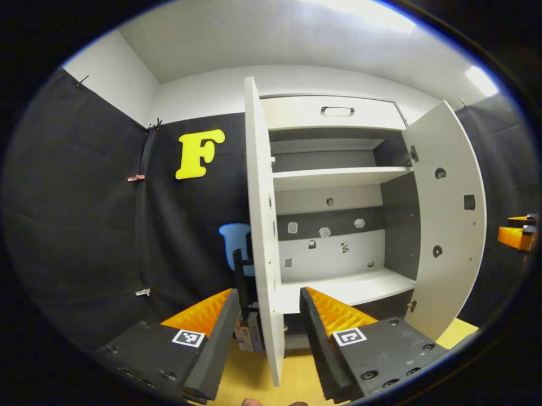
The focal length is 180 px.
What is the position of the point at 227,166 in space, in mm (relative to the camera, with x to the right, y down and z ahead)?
(-229, -221, 910)

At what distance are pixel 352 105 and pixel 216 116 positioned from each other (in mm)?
819

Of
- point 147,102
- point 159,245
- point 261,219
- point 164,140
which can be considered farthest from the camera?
point 147,102

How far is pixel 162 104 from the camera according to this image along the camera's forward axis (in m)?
1.28

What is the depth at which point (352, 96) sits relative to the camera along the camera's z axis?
1.667ft

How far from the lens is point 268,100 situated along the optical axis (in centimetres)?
53.1

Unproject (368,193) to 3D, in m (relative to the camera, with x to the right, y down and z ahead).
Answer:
(0.450, -0.050, 0.743)

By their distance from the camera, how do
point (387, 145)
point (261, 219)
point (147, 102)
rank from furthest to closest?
point (147, 102)
point (387, 145)
point (261, 219)

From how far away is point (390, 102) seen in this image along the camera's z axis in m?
0.49

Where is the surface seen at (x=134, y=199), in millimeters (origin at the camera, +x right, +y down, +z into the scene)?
(-747, -26, 782)

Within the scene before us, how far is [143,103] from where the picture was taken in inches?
43.49

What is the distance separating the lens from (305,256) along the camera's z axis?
2.485 feet

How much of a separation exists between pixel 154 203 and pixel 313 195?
2.749 feet

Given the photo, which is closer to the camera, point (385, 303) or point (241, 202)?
point (385, 303)

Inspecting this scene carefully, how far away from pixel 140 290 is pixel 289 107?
3.902 ft

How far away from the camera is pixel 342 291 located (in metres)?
0.55

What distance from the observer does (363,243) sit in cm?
73.0

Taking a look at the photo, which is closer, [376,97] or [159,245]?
[376,97]

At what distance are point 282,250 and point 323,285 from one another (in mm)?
251

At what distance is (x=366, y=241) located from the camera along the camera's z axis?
0.73m

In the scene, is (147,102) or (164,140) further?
(147,102)

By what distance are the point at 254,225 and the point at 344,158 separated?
2.346 ft

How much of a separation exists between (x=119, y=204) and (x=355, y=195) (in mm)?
1137
